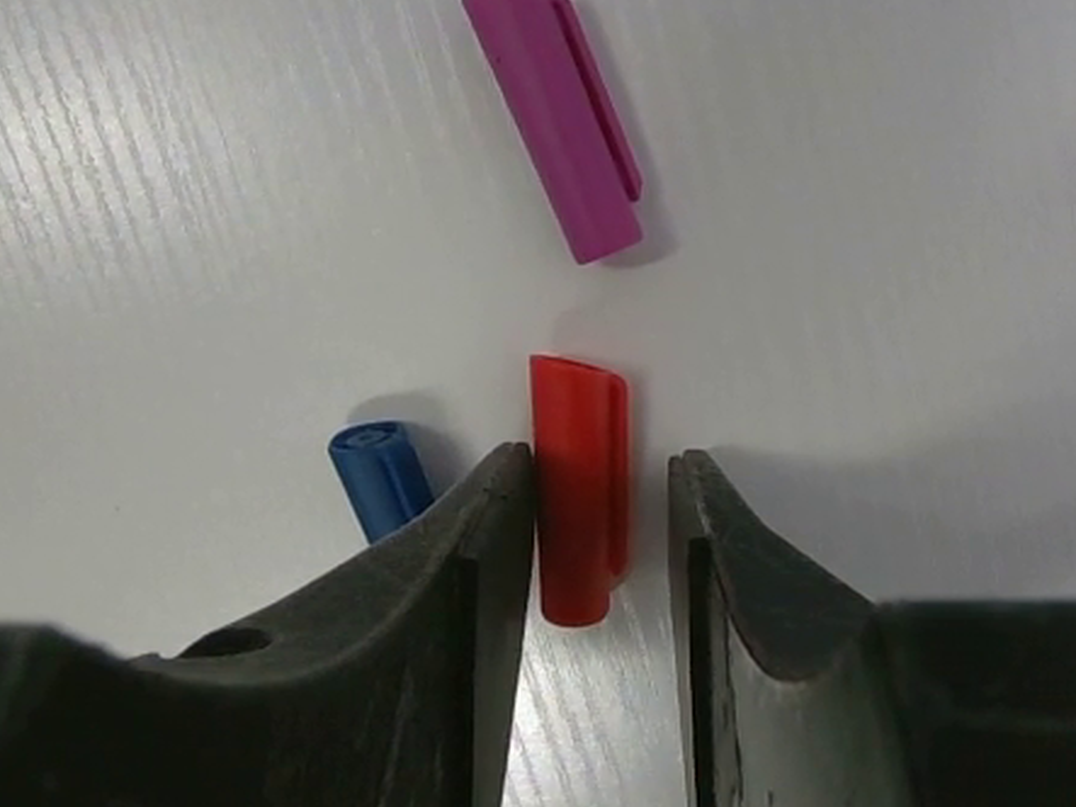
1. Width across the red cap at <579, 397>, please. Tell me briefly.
1.4cm or so.
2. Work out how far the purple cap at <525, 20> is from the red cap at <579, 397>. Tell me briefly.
Best guess: 5.5cm.
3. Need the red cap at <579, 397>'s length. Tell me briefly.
around 4.2cm
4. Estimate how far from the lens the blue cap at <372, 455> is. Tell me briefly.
14.4cm from the camera.
